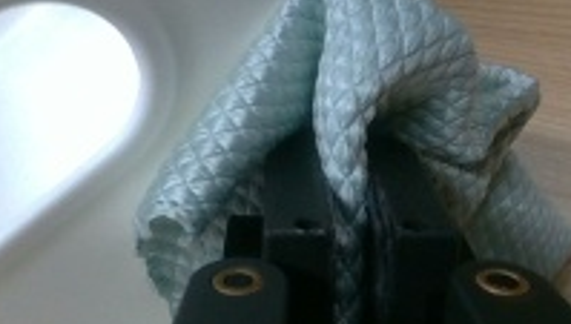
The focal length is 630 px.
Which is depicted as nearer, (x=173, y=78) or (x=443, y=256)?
(x=443, y=256)

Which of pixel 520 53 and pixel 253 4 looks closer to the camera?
pixel 253 4

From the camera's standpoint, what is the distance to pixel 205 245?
10.1 centimetres

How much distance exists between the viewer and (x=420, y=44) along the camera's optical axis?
0.095m

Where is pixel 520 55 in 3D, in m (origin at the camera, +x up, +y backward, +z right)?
(0.030, -0.176, 0.066)

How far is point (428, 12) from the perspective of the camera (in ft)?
0.319

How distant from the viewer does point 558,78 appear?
0.166m

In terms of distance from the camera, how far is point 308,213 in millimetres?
80

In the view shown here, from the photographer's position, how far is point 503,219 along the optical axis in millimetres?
122

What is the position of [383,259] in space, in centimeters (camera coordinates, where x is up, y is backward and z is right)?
(-1.2, -8.0, 1.2)

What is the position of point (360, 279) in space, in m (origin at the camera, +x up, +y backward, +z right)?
(-0.016, -0.087, 0.010)

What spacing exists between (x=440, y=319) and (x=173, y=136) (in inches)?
2.21

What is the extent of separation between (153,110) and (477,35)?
118 millimetres

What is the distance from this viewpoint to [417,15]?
0.316ft

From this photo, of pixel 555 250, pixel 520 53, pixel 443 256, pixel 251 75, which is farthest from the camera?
pixel 520 53

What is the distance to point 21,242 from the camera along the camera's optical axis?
0.355 feet

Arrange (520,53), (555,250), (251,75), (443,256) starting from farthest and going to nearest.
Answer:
(520,53) > (555,250) > (251,75) > (443,256)

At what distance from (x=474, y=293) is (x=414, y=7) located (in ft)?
0.155

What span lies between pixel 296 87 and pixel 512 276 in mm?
44

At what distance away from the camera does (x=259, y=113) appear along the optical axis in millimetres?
95

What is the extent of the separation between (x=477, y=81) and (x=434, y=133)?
1.1 cm

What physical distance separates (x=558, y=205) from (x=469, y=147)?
53 mm
